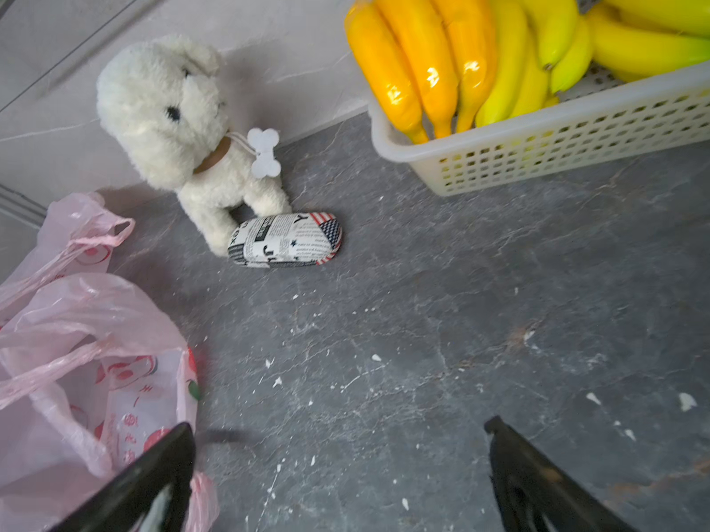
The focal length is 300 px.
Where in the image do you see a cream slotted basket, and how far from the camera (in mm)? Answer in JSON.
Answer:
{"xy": [582, 138], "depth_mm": 232}

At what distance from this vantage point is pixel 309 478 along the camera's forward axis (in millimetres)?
260

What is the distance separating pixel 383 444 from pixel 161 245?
48.5 centimetres

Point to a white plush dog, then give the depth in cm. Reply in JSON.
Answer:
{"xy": [186, 129], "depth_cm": 28.0}

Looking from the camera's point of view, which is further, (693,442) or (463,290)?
(463,290)

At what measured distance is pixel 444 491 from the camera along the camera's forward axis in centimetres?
22.1

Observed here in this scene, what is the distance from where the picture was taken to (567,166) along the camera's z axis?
0.28 meters

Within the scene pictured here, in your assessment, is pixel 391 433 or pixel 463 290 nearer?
pixel 391 433

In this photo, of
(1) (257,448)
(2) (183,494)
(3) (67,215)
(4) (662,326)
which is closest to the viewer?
(2) (183,494)

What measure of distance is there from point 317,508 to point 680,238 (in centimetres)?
34.7

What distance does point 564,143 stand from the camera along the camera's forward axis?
0.780ft

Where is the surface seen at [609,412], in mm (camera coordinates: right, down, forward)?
(171, 92, 205)

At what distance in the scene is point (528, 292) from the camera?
0.836 ft

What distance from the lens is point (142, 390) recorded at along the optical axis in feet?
1.26

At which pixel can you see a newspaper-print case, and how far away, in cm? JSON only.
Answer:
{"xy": [285, 240], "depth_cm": 34.0}

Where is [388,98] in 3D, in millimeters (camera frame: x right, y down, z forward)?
(27, -126, 243)

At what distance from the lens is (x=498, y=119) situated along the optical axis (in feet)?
0.82

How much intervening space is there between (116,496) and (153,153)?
0.29m

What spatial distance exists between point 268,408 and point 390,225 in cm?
22.3

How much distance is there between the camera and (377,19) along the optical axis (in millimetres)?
254
